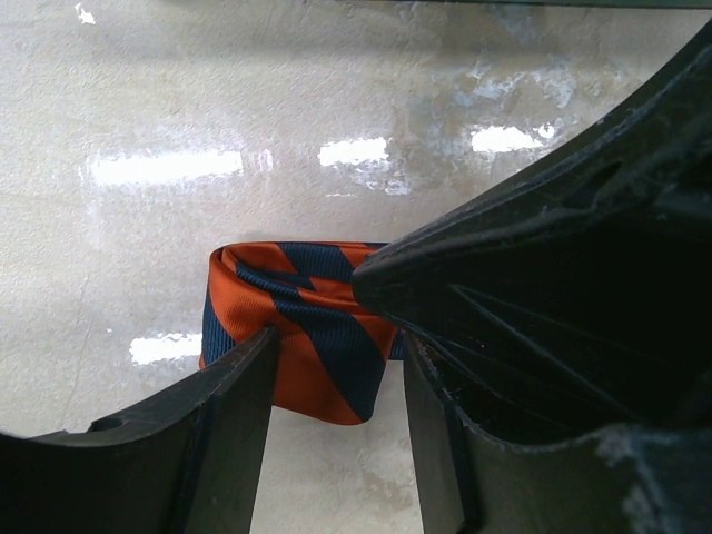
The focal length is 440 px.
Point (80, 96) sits 0.161 m from the camera.
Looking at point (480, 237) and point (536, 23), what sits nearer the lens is point (480, 237).
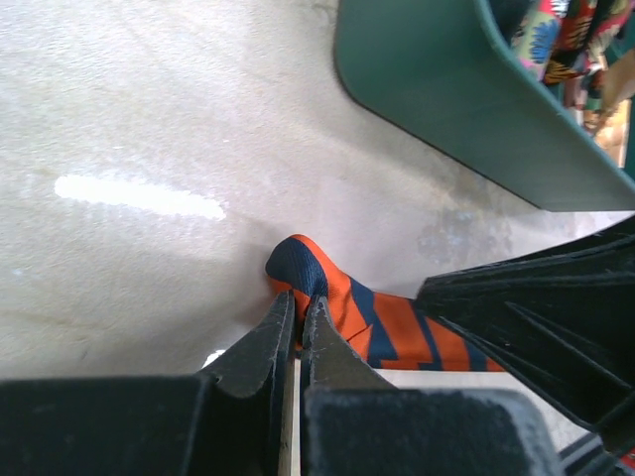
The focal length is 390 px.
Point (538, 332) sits 0.149 m from the camera.
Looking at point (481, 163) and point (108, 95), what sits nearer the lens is point (108, 95).
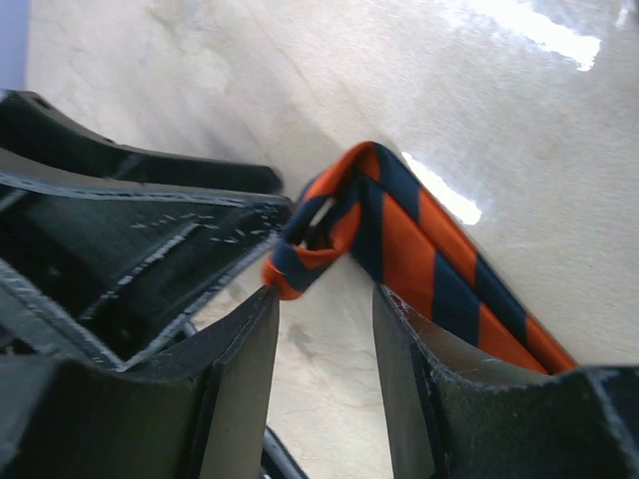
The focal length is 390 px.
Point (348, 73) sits 0.169 m from the camera.
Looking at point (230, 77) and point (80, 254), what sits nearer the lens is point (80, 254).
